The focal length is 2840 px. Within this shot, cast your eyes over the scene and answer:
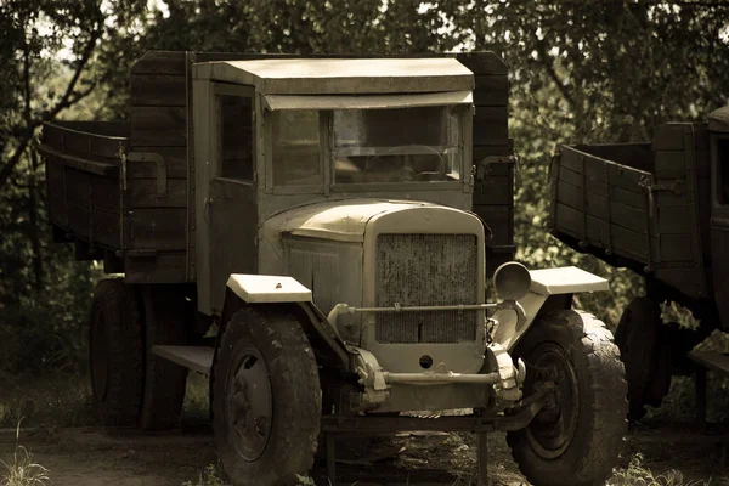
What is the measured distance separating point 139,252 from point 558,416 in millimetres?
3729

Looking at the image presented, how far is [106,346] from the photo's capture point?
61.6ft

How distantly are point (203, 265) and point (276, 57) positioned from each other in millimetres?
1299

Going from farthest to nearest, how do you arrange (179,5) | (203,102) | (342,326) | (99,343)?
1. (179,5)
2. (99,343)
3. (203,102)
4. (342,326)

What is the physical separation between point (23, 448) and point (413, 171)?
2690 mm

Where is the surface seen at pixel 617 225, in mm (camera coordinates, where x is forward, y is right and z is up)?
(18139, 1615, 112)

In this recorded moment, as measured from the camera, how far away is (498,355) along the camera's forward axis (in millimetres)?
13534

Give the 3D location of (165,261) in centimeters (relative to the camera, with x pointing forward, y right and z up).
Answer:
(1685, -118, -11)

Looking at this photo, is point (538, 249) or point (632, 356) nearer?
point (632, 356)

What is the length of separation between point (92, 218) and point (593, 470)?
18.5 ft

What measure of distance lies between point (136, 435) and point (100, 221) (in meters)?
1.38

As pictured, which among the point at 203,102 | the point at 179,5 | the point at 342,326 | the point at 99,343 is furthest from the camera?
the point at 179,5

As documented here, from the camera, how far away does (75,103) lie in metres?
30.1

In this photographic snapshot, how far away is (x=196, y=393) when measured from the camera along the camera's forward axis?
21.4 meters

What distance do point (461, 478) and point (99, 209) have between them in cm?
401

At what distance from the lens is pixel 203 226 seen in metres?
16.6

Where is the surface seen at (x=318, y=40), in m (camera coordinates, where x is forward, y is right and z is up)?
(26.31, -0.42, 1.87)

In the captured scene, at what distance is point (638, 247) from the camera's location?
1776 centimetres

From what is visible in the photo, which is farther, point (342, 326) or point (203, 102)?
point (203, 102)

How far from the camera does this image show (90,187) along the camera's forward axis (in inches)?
720

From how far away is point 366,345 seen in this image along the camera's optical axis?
13374mm

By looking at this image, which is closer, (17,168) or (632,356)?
(632,356)

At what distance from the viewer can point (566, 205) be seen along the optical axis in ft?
63.1
